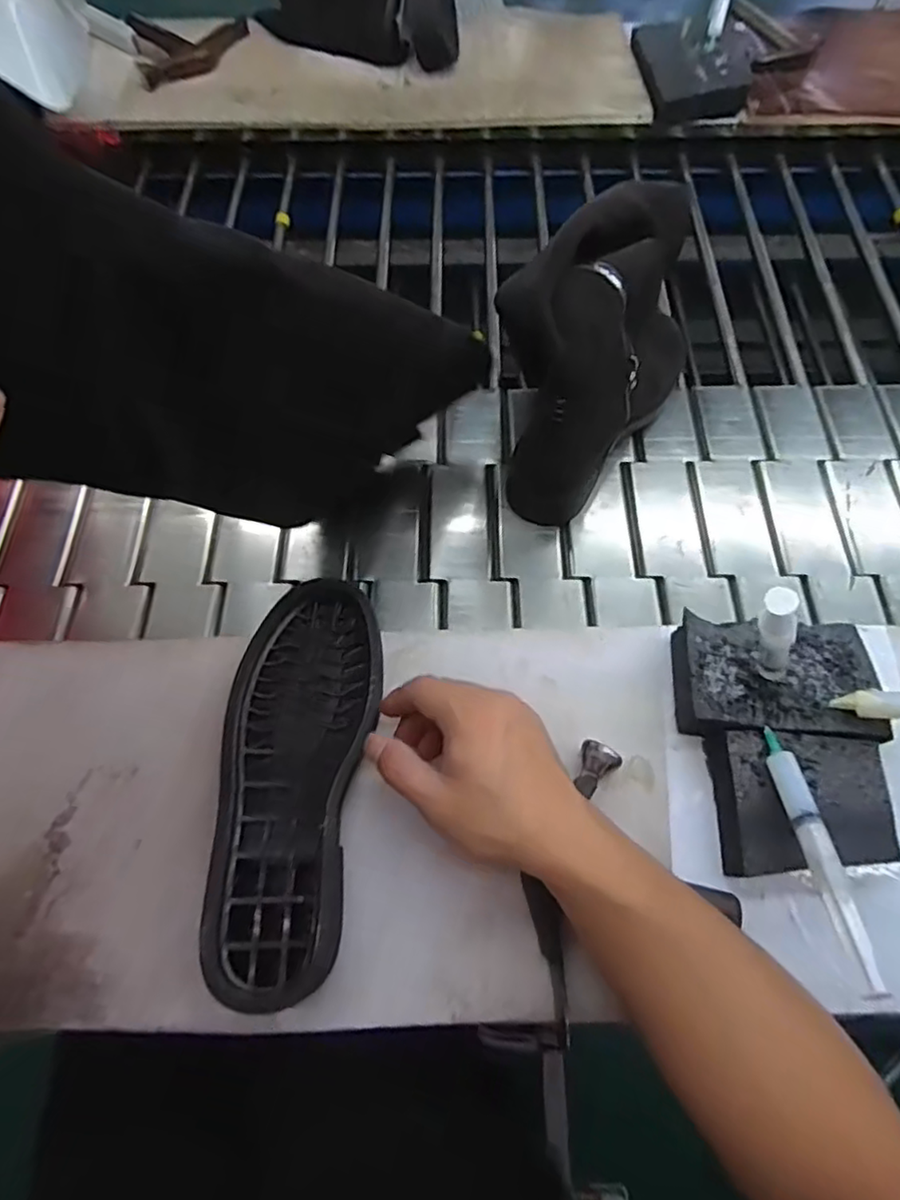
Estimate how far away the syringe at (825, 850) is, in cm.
36.6
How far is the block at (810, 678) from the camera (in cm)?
44.7
